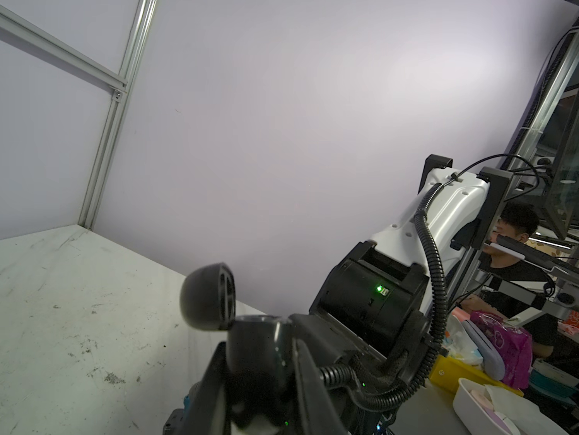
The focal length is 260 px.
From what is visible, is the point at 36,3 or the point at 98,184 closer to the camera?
the point at 36,3

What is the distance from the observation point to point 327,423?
6.4 cm

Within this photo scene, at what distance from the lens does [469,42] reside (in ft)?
2.212

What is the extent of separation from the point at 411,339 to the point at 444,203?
154mm

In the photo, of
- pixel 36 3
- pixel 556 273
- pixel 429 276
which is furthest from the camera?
pixel 556 273

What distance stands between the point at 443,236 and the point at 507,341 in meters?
0.665

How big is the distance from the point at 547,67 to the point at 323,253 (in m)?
0.672

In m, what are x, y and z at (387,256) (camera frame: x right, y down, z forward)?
(0.093, 0.035, 0.266)

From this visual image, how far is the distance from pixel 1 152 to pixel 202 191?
419 mm

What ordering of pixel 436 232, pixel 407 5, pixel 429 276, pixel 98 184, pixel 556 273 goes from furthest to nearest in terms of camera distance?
pixel 98 184 > pixel 407 5 > pixel 556 273 > pixel 436 232 > pixel 429 276

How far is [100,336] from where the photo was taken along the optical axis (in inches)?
15.69

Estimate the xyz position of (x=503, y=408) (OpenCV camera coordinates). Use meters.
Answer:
(0.490, 0.412, 0.680)

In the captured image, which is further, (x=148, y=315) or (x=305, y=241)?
(x=305, y=241)

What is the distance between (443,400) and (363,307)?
65.5 centimetres

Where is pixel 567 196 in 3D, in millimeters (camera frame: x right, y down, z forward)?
(580, -44, 620)

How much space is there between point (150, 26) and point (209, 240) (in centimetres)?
57.6

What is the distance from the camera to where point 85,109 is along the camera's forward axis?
0.595 metres

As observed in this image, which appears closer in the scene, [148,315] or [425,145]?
[148,315]

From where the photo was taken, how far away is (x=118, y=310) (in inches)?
18.34

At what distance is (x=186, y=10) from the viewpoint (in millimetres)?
658

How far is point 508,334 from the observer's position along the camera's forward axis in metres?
0.741

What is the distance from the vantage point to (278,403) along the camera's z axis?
2.86 inches

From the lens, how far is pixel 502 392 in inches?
27.71
